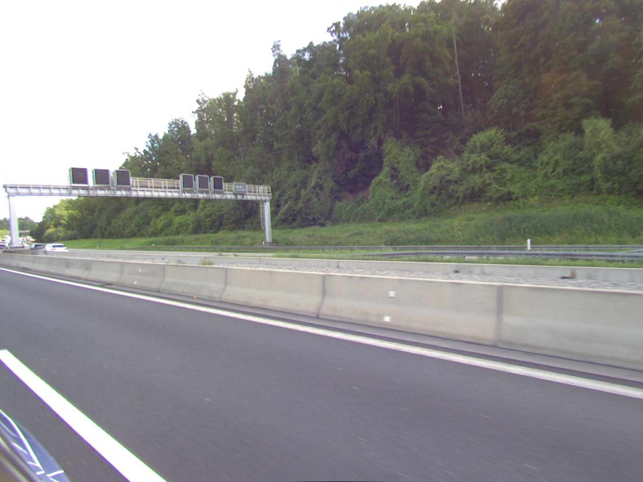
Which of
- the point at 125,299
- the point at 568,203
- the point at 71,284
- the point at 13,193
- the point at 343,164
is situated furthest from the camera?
the point at 343,164

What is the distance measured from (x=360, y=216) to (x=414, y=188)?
8.48 metres

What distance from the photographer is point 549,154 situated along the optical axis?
134 feet

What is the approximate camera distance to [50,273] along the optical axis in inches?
850

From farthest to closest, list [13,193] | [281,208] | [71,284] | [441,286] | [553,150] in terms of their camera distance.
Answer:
[281,208] → [553,150] → [13,193] → [71,284] → [441,286]

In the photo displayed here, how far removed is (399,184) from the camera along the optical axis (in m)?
57.5

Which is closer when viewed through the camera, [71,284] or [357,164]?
[71,284]

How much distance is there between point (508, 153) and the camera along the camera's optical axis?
45519 mm

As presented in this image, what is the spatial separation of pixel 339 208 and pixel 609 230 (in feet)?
119

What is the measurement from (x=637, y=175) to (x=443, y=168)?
62.5ft

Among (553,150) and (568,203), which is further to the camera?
(553,150)

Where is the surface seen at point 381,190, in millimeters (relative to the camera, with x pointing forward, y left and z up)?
(54985, -8276, 6781)

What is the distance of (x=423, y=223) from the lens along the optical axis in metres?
47.5

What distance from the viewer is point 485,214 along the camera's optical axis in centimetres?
4358

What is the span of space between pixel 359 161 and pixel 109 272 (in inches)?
2074

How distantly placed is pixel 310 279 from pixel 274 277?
1.19 metres

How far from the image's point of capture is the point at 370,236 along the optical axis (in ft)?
155

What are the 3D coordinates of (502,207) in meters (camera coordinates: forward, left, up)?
(43.15, -19.88, 3.63)

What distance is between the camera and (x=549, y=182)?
1603 inches

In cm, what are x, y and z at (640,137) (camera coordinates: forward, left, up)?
(3392, -2810, 881)

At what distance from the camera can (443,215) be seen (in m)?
47.5

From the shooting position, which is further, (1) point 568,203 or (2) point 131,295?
(1) point 568,203

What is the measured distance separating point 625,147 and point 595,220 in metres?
11.4
